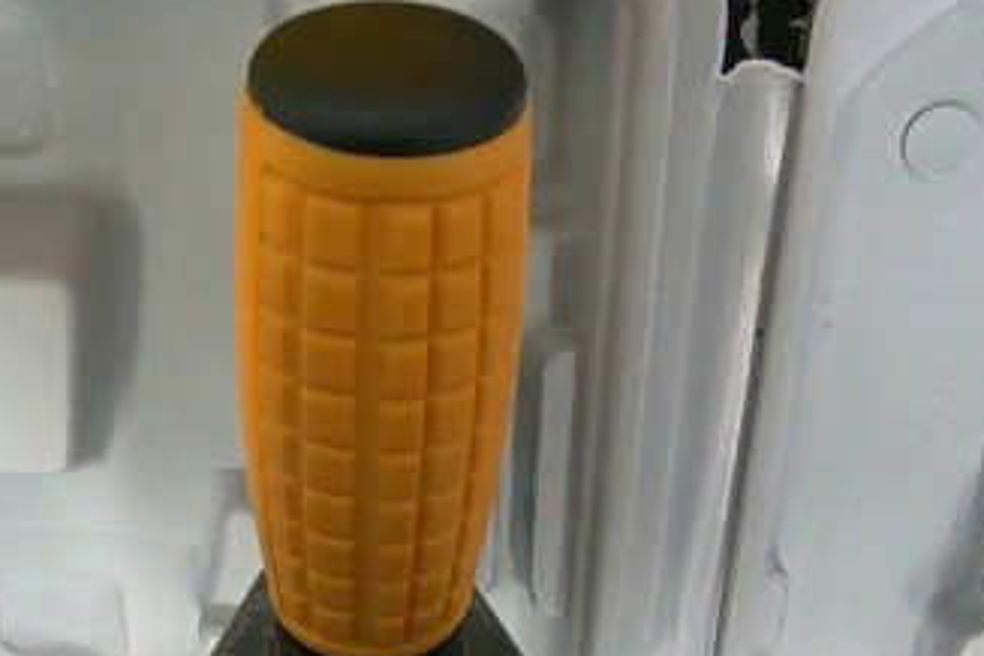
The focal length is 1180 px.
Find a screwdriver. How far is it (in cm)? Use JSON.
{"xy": [383, 118], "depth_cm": 7.4}
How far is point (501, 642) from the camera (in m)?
0.117
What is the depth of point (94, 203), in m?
0.147
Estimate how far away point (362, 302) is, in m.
0.080
